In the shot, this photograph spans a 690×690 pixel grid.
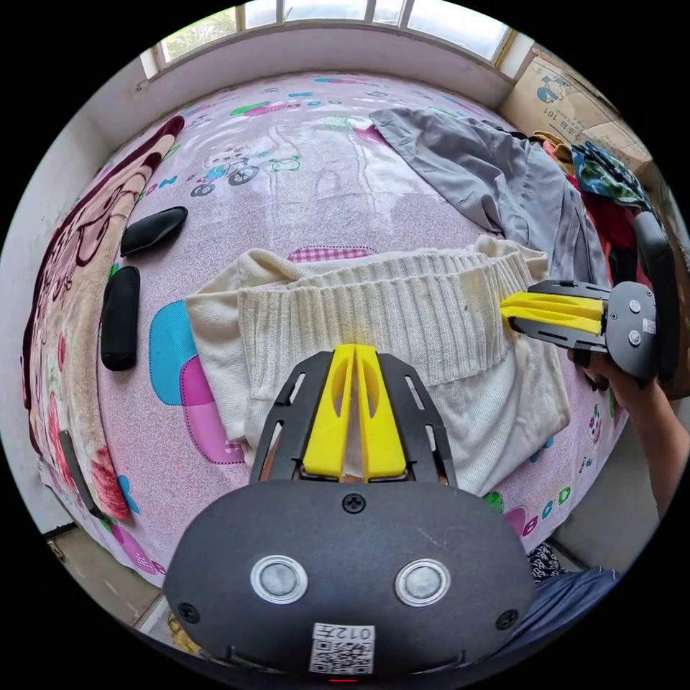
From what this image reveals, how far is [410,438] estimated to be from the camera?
70mm

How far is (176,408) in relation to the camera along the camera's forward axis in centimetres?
18.9

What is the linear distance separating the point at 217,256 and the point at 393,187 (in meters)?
0.291

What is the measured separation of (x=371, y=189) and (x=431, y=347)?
26.4cm

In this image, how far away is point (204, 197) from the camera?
0.239m

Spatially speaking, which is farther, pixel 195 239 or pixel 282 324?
pixel 195 239

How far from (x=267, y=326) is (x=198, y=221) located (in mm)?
249

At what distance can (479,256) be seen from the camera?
0.651ft

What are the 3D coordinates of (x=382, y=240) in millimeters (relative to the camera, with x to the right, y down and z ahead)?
(45, -141, 237)

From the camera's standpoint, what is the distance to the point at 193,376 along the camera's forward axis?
0.195m

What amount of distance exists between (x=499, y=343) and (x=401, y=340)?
12.1 cm

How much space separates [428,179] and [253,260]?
1.115 feet

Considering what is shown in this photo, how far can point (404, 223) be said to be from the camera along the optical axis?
0.249 metres

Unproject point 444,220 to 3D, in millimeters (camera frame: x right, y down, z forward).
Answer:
(155, -205, 260)

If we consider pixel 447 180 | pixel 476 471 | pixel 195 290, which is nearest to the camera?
pixel 476 471

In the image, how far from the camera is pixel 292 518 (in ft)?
0.138

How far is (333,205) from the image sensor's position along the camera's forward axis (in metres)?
0.248

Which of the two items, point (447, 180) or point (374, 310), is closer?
point (374, 310)

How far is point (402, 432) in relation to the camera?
2.87 inches

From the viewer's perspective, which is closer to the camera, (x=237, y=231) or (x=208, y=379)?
(x=208, y=379)

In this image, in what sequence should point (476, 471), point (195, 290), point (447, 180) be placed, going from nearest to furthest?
1. point (476, 471)
2. point (195, 290)
3. point (447, 180)

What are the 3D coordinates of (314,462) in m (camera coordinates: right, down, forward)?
(-0.011, 0.039, 0.063)

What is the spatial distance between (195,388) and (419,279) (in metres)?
0.273
